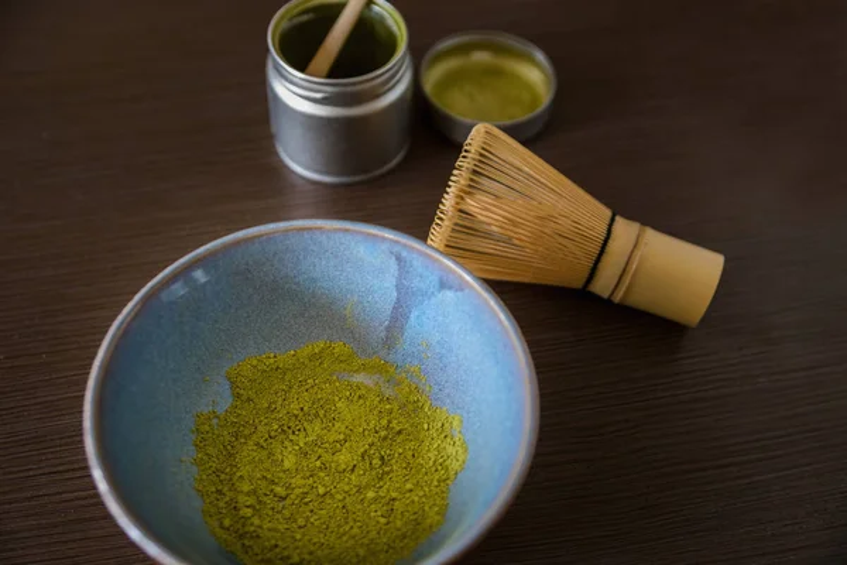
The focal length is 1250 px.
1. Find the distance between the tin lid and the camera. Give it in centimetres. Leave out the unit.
52.8
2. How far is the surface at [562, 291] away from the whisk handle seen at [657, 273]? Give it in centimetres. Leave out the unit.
3.7
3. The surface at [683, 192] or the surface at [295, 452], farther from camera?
surface at [683, 192]
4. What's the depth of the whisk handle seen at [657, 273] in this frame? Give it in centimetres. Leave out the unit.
45.2
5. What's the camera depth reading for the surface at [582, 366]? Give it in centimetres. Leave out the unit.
45.0
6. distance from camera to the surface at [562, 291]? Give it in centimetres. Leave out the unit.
47.0
